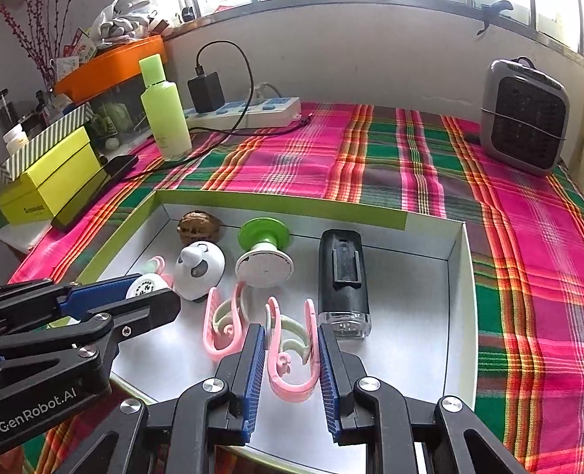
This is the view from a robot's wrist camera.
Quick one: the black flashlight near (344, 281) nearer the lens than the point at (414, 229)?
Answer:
yes
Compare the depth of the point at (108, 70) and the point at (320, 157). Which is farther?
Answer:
The point at (108, 70), by depth.
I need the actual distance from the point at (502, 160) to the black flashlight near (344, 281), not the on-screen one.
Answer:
Somewhere around 11.3 inches.
